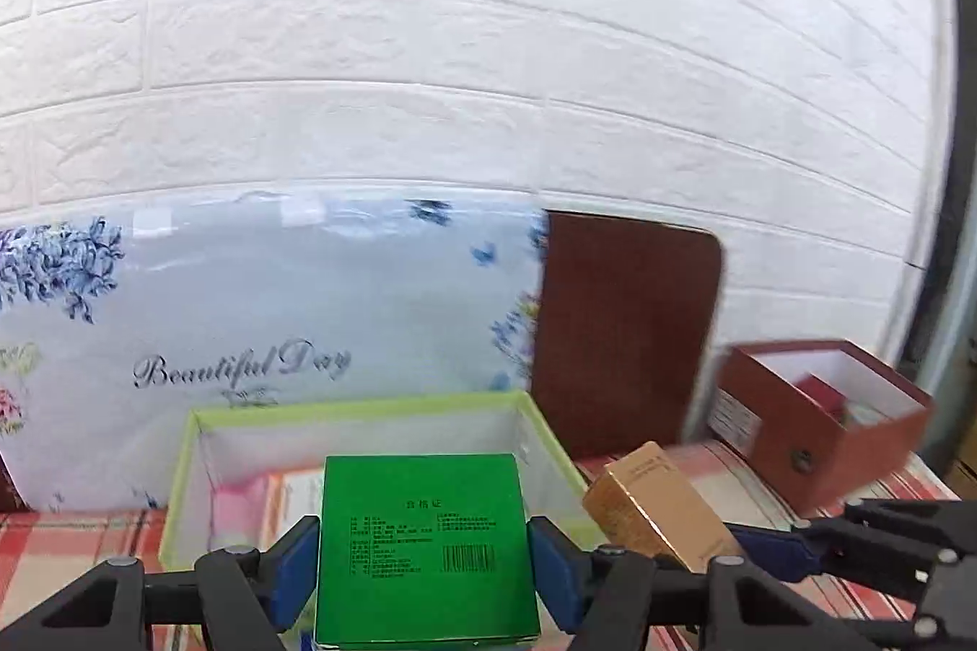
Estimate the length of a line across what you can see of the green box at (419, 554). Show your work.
Physical size ≈ 5.5 cm
Endpoints: (320, 556), (528, 553)
Size in the image = √((528 − 320)² + (556 − 553)²) = 208 px
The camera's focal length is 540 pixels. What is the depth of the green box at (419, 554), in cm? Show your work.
Depth = focal length × physical size ÷ size in the image = 540 × 5.5 ÷ 208 = 14.3 cm
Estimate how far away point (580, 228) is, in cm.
40.8
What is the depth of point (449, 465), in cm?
15.4
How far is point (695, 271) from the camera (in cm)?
45.5
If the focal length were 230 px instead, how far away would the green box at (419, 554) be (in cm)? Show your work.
Depth = focal length × physical size ÷ size in the image = 230 × 5.5 ÷ 208 = 6.1 cm
